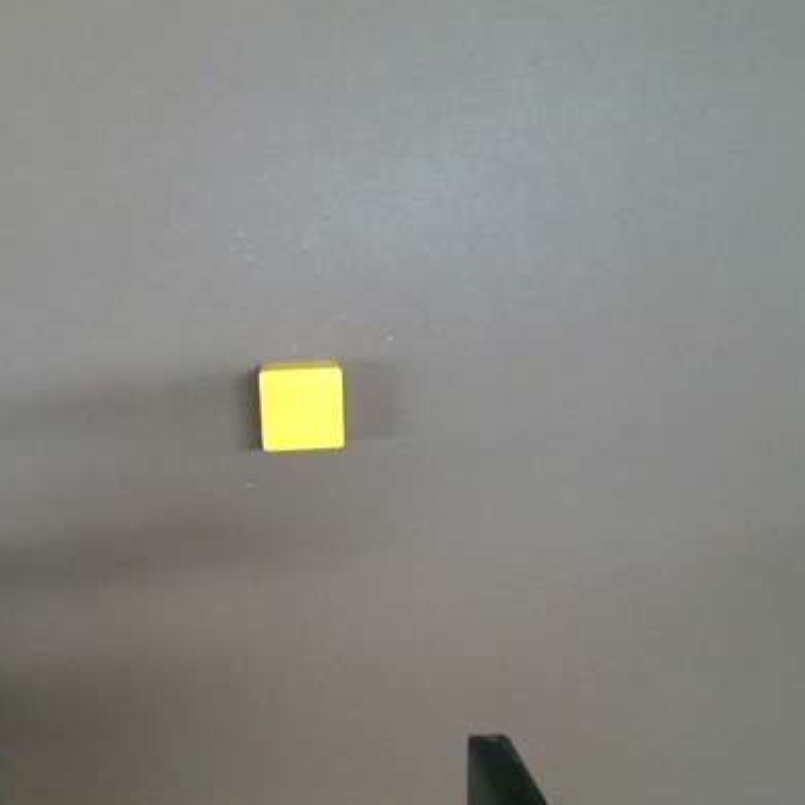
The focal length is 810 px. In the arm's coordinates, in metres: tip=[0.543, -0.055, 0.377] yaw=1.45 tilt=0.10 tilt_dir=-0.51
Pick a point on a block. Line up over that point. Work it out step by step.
Block: pixel (301, 405)
Where the gripper would land: (283, 439)
Offset right in the image ≈ 0.011 m
Offset up in the image ≈ 0.022 m
Image right, in the arm's axes = (cos(yaw), sin(yaw)) = (cos(1.45), sin(1.45)) = (0.121, 0.993)
Image up, in the arm's axes = (-sin(yaw), cos(yaw)) = (-0.993, 0.121)
Move = offset right × image right + offset up × image up = 0.011 × (0.121, 0.993) + 0.022 × (-0.993, 0.121) = (-0.021, 0.014) m
Goal = tip + move = (0.543, -0.055) + (-0.021, 0.014) = (0.522, -0.041) m
Distance to move = √((-0.021)² + 0.014²) = 0.025 m
Already lined up (within 0.02 m)? 0.025 ≥ 0.02, so no
